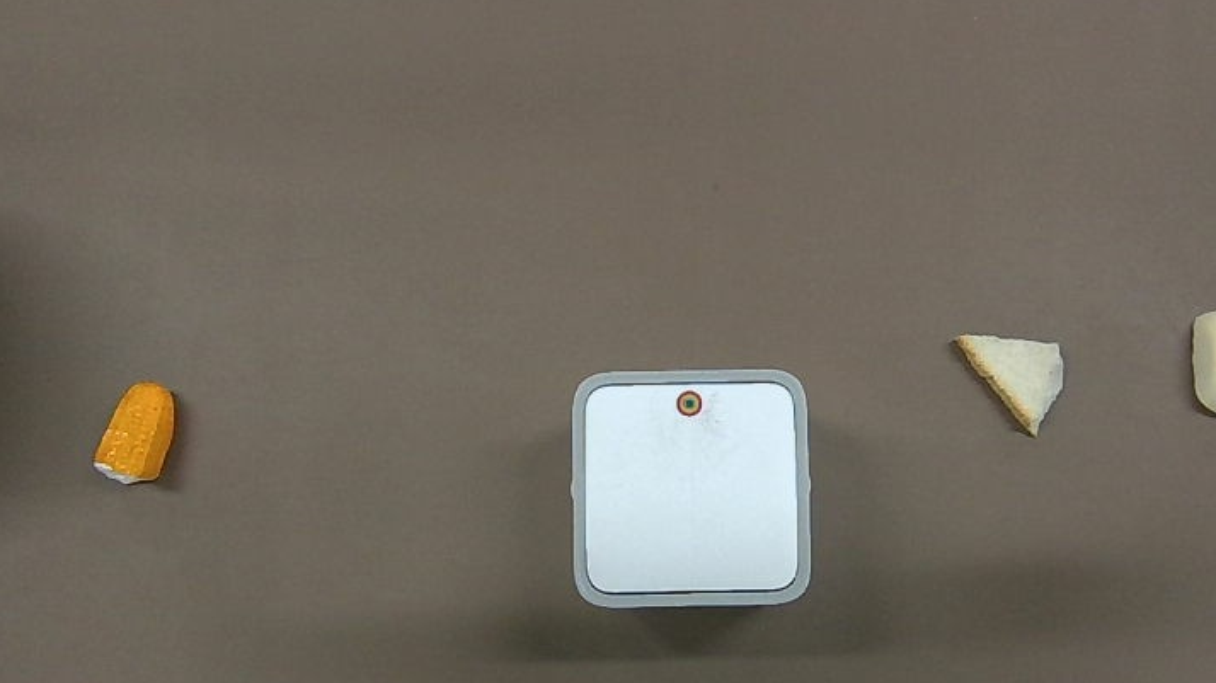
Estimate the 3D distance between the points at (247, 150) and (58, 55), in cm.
16.4
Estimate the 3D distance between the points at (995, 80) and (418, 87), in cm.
43.9
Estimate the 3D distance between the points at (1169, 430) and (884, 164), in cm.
28.7
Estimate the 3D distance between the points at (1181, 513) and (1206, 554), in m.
0.04
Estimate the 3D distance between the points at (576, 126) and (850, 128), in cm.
20.8
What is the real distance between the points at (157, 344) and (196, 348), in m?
0.03
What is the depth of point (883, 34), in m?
0.89
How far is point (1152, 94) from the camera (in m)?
0.89
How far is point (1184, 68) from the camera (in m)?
0.89
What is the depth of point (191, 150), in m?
0.88
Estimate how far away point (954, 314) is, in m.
0.87
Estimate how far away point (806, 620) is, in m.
0.84
